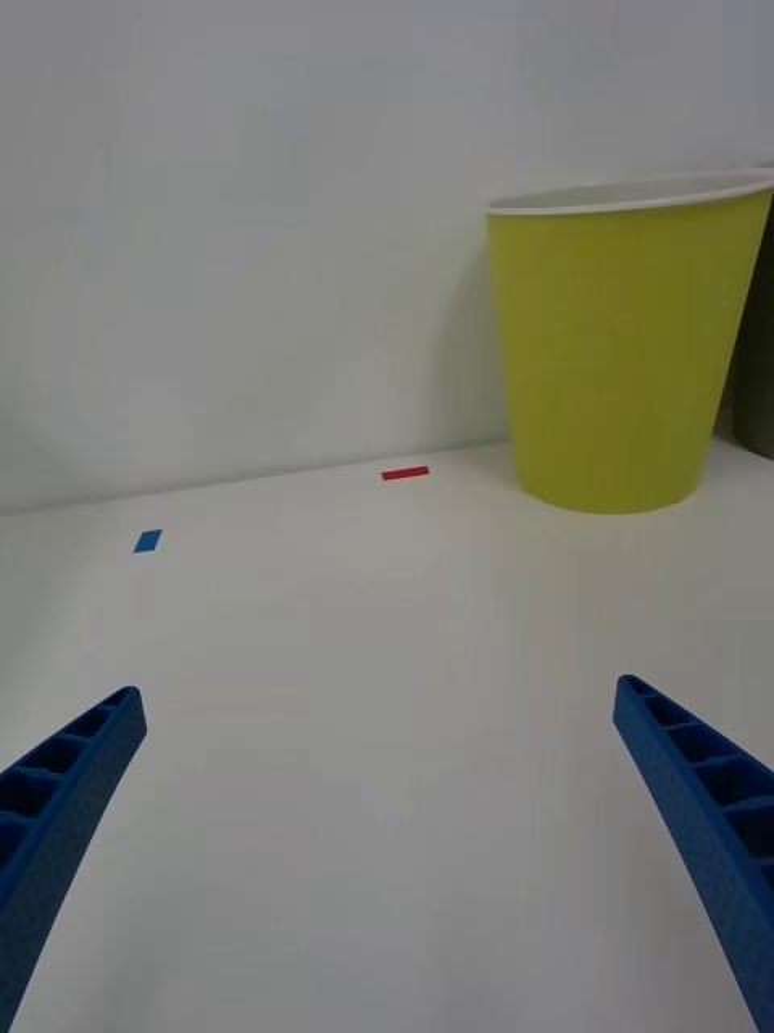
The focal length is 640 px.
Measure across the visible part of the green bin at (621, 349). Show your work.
Real size ≈ 28.4 cm
Edge pixels: (628, 184), (661, 507)
Size in pixels = √((661 - 628)² + (507 - 184)²) = 325 px
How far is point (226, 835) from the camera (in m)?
0.30
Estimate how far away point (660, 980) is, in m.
0.22
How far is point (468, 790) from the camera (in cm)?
30.8
